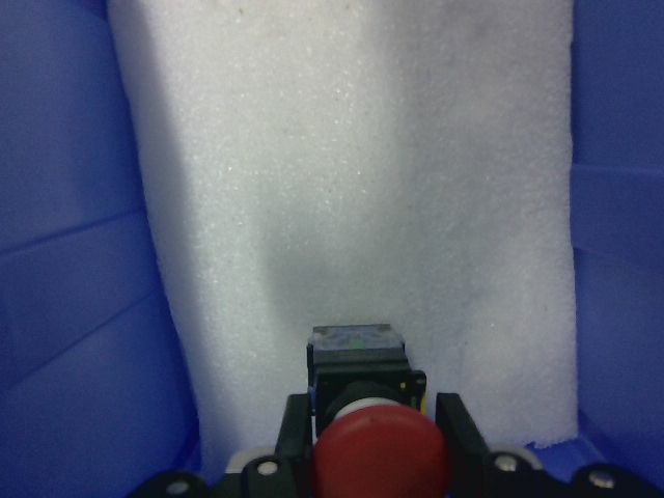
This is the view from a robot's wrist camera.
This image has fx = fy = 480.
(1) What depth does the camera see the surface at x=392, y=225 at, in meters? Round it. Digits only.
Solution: 0.19
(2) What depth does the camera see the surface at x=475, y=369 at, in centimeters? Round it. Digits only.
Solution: 20
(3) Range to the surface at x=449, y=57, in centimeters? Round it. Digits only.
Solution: 18
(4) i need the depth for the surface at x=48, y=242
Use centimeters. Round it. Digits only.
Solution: 13
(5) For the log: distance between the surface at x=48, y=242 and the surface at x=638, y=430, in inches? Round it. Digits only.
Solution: 8
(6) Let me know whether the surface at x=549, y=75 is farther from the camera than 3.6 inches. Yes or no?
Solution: Yes.
